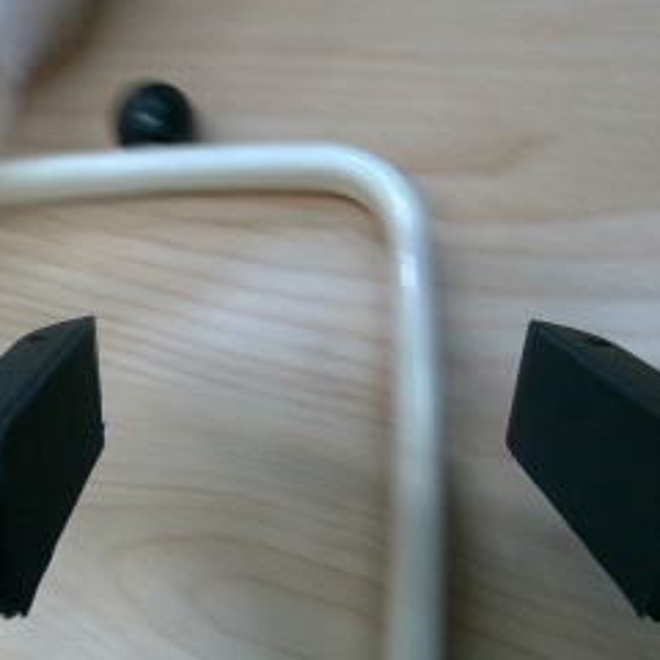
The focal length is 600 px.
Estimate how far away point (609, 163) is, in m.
0.147
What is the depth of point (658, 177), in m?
0.142
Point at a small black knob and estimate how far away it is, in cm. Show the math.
Position in the image: (155, 114)
Opposite edges: (116, 112), (193, 112)
Size in the image = 193 - 116 = 77 px
Real size ≈ 2.2 cm
Distance = focal length × real size / size in the image = 600 × 2.2 / 77 = 17.1 cm
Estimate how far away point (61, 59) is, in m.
0.218
